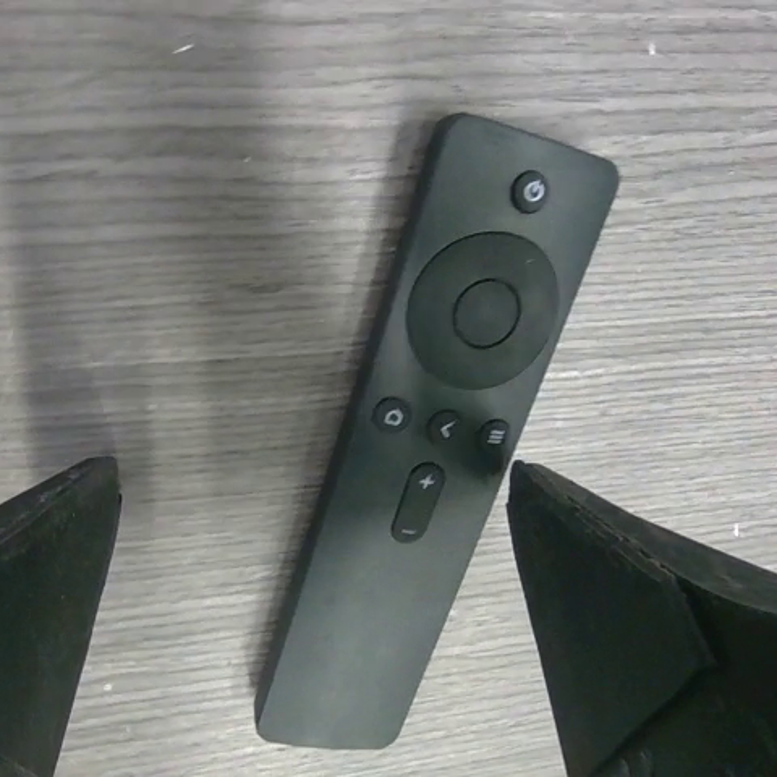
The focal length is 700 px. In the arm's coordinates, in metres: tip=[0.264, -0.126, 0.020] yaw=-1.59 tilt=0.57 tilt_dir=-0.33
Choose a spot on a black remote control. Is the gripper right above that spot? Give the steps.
Black remote control: pixel (517, 193)
Where the gripper would land: (301, 457)
Gap right in the picture ≈ 0.039 m
Gap up in the picture ≈ 0.059 m
Picture right, in the arm's axes = (cos(yaw), sin(yaw)) = (cos(-1.59), sin(-1.59)) = (-0.019, -1.000)
Picture up, in the arm's axes = (-sin(yaw), cos(yaw)) = (1.000, -0.019)
Move = gap right * picture right + gap up * picture up = 0.039 * (-0.019, -1.000) + 0.059 * (1.000, -0.019) = (0.058, -0.040) m
Goal = tip + move = (0.264, -0.126) + (0.058, -0.040) = (0.322, -0.166) m
Length of the move = sqrt(0.058^2 + (-0.040)^2) = 0.070 m
Lined up (within 0.02 m)? 0.070 >= 0.02, so no
